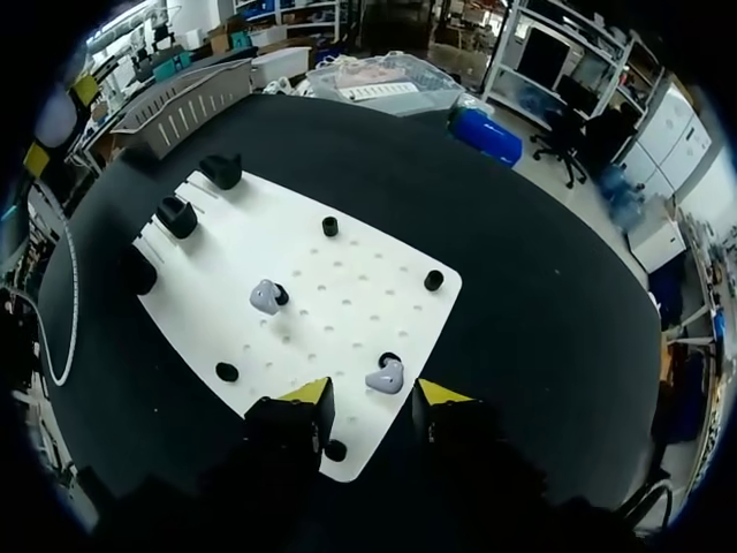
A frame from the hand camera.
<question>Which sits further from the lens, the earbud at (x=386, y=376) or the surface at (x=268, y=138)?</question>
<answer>The surface at (x=268, y=138).</answer>
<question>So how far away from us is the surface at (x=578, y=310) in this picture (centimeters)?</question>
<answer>17.0cm.</answer>
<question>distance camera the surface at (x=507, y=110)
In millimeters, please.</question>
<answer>1918mm.</answer>
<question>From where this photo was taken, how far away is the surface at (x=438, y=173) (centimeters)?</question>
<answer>21.7cm.</answer>
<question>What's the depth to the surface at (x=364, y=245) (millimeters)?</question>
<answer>169mm.</answer>
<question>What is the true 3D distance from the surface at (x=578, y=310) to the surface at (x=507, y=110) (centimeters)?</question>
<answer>304.5cm.</answer>
